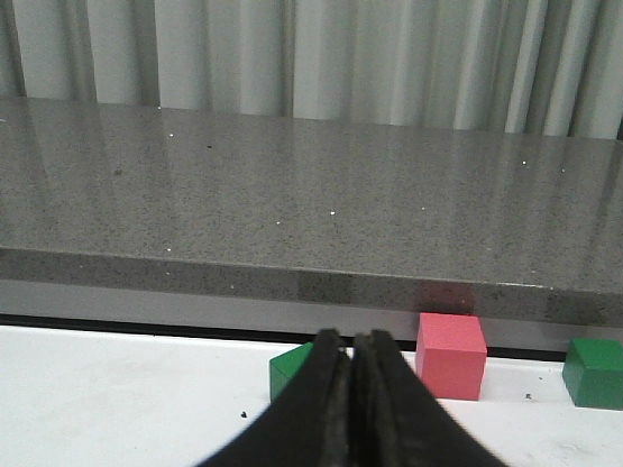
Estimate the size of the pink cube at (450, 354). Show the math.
Physical size ~ 8.1 cm
Edges: (448, 397), (453, 315)
Size in pixels = sqrt((453 - 448)**2 + (397 - 315)**2) = 82 px
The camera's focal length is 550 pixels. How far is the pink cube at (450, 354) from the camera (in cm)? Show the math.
Depth = focal length * physical size / size in pixels = 550 * 8.1 / 82 = 54.3 cm
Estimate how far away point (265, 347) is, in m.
0.603
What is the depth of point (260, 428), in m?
0.079
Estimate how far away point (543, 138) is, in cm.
108.2
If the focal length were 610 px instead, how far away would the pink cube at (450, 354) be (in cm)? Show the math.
Depth = focal length * physical size / size in pixels = 610 * 8.1 / 82 = 60.3 cm
